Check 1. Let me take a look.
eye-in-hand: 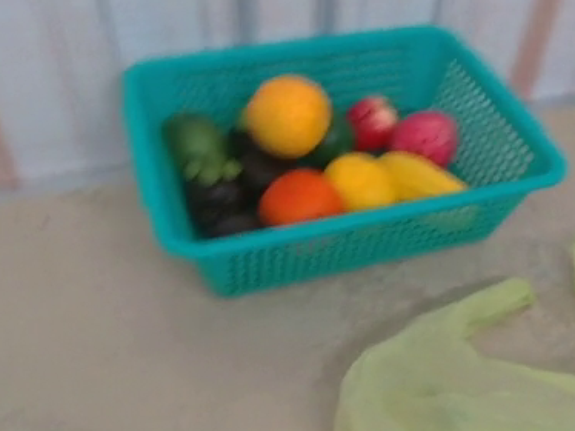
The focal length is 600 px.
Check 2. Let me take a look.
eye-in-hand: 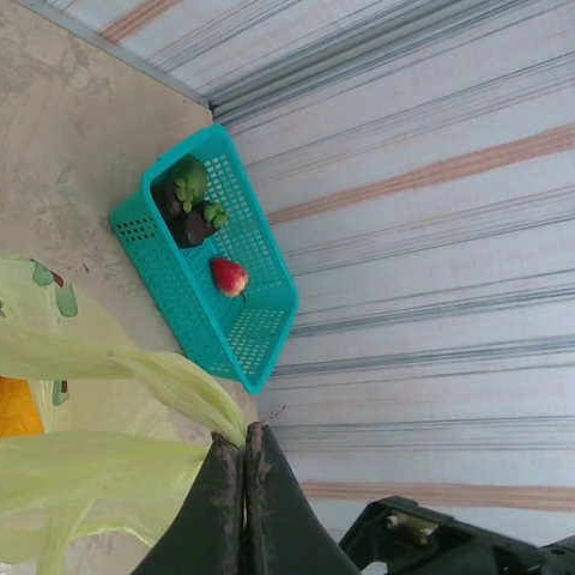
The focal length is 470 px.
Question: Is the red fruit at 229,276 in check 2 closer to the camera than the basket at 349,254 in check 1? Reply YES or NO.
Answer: NO.

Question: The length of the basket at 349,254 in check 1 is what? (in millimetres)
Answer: 358 millimetres.

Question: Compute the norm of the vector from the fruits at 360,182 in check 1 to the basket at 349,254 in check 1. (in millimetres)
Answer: 70 millimetres.

